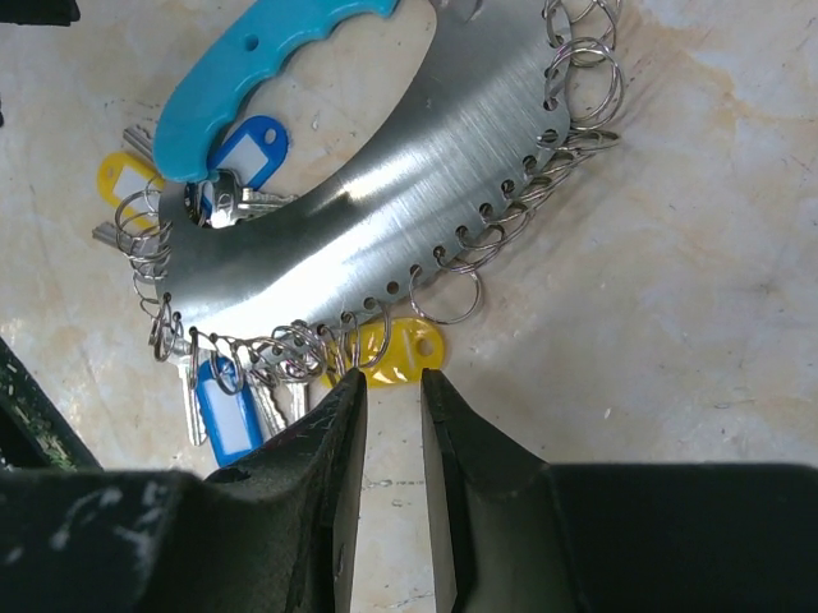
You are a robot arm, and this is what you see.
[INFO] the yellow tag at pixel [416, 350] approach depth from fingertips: 1.6 cm
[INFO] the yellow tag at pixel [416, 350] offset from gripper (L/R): right by 0.6 cm
